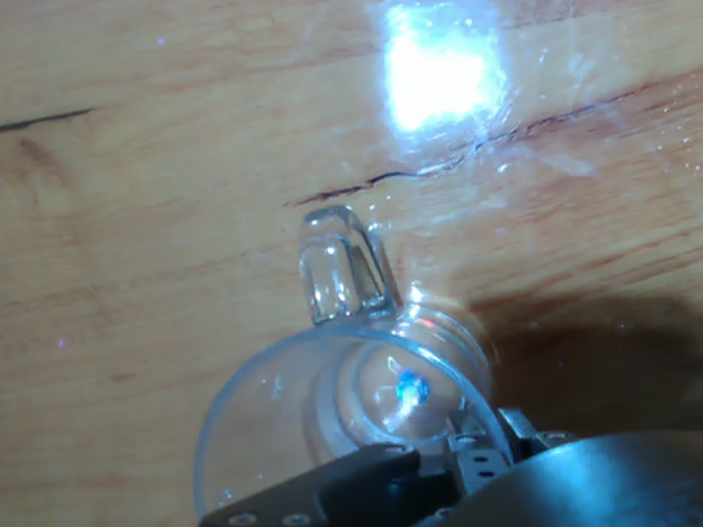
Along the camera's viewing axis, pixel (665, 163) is 290 mm out.
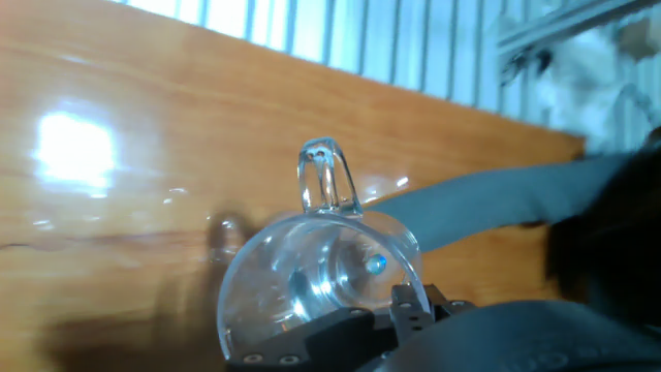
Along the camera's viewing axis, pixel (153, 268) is 417 mm out.
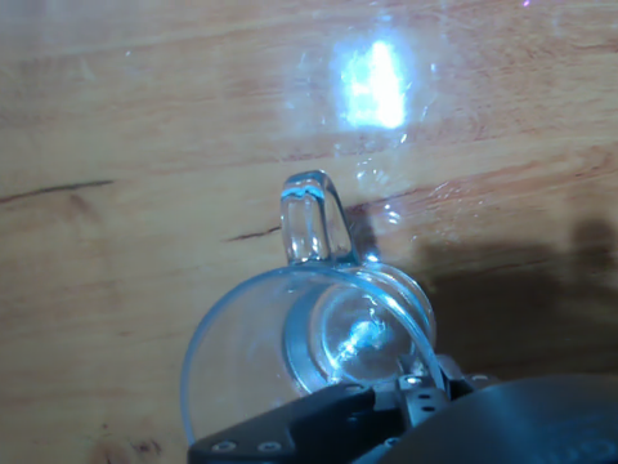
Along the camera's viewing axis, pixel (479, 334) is 461 mm out.
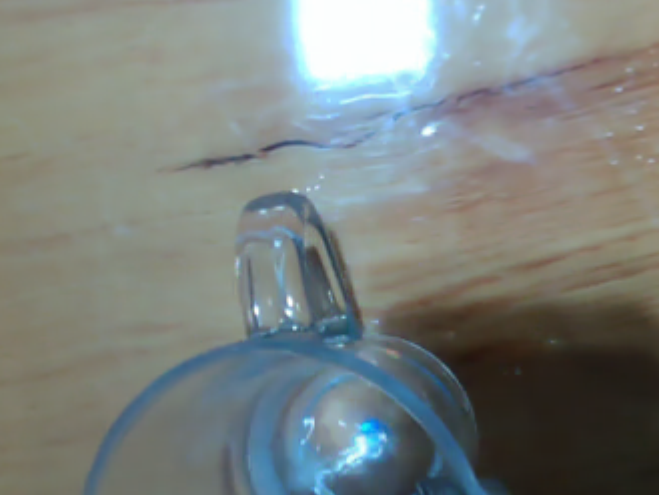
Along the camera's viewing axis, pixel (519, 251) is 334 mm out.
